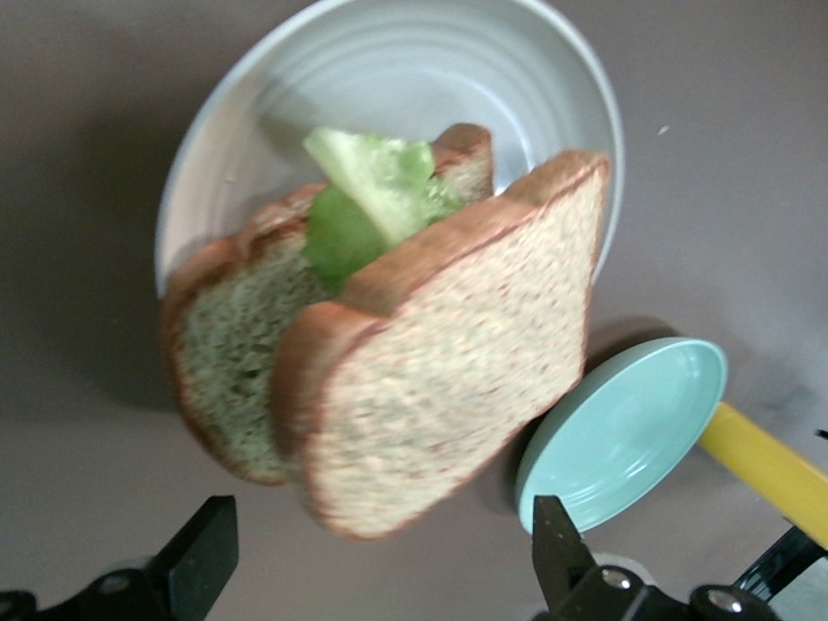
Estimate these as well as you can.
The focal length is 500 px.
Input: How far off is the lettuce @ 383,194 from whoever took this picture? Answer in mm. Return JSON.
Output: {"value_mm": 146}
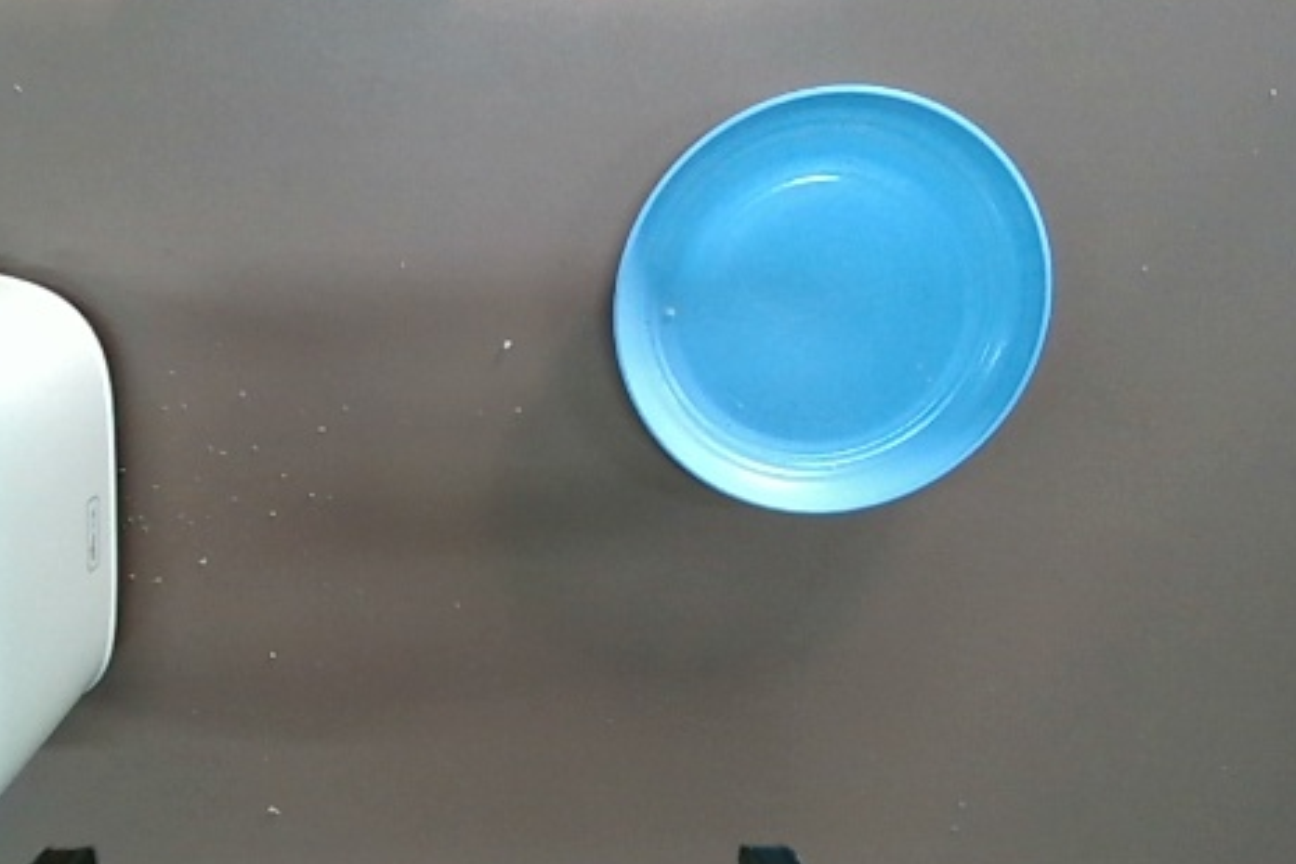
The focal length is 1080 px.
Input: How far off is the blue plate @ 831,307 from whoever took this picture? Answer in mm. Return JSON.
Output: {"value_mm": 514}
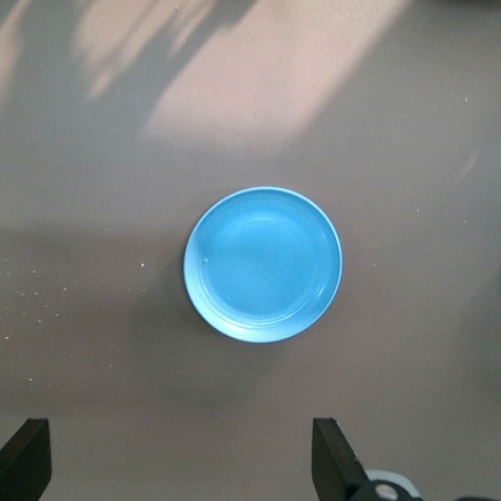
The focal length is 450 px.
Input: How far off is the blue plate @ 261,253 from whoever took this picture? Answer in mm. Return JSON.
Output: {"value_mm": 569}
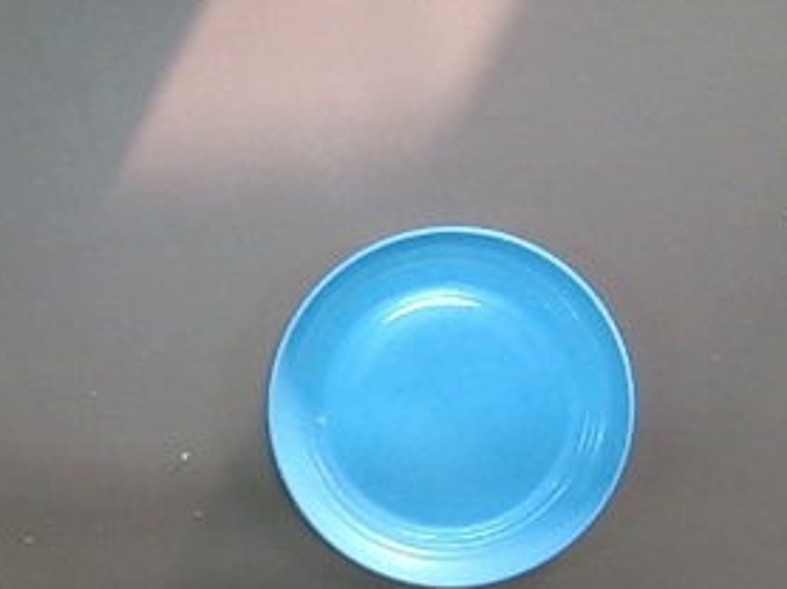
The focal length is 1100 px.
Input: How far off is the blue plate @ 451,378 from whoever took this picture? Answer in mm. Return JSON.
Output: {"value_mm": 615}
